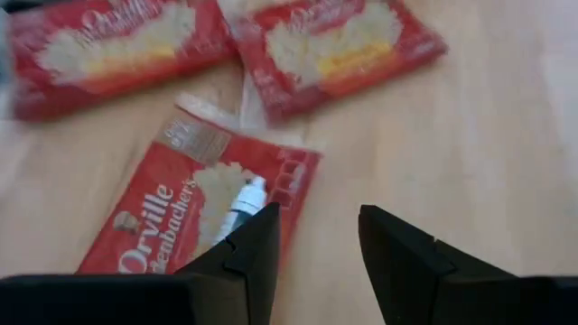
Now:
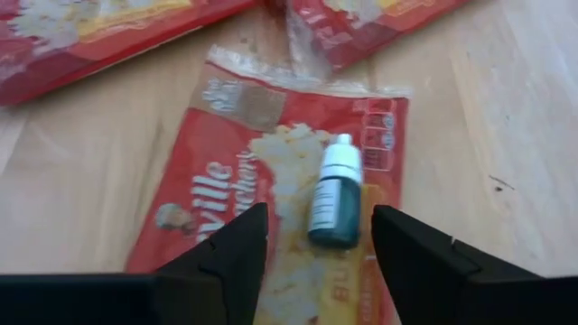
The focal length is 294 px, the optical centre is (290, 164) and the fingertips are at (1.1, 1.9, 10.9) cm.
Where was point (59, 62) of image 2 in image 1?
[67, 92]
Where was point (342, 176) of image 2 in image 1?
[244, 211]
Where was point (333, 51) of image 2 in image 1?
[272, 107]
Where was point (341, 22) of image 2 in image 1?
[286, 83]
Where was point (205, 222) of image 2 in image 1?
[146, 228]
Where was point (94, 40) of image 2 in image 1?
[96, 77]
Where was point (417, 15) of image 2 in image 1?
[352, 82]
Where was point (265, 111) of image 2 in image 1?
[212, 149]
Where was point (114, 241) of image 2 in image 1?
[86, 233]
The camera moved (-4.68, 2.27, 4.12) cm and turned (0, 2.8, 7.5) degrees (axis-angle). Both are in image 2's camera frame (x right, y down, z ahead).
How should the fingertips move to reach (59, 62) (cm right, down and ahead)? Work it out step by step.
Same point in image 1: (67, 92)
Lens distortion: small
Corrected for the turn = (67, 92) rotated by (0, -2.8, -7.5) degrees = (36, 121)
Shift in y = 121 - 62 = 59 px
Pixels from centre = 121 - 164 = -43 px
Depth = (focal length * move down - pixels from centre * move ahead) / shift = (294 * 2.27 - (-43) * 4.12) / 59 = (667.38 - (-177.16)) / 59 = 844.54 / 59 = 14.3 cm
Right of the camera ≈ -11.4 cm
Down from the camera ≈ -5.0 cm
From the fingertips = (right, down, depth) - fingertips = (-11.4, -5.0, 14.3) - (1.1, 1.9, 10.9) = (-12.5, -6.9, 3.4) cm
Would the fingertips close on that exact spot? no
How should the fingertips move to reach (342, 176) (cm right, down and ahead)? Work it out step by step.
Same point in image 1: (244, 211)
Lens distortion: small
Corrected for the turn = (244, 211) rotated by (0, -2.8, -7.5) degrees = (236, 218)
Shift in x = 236 - 342 = -106 px
Pixels from centre = 236 - 290 = -54 px
Depth = (focal length * move right - pixels from centre * move ahead) / shift = (294 * (-4.68) - (-54) * 4.12) / (-106) = (-1375.92 - (-222.48)) / (-106) = -1153.44 / (-106) = 10.9 cm
Right of the camera = (x - centre x) * depth / focal length = (342 - 290) * 10.9 / 294 = 1.9 cm
Down from the camera = (y - centre y) * depth / focal length = (176 - 164) * 10.9 / 294 = 0.4 cm
From the fingertips = (right, down, depth) - fingertips = (1.9, 0.4, 10.9) - (1.1, 1.9, 10.9) = (0.8, -1.5, 0.0) cm
Would the fingertips close on that exact spot? maybe
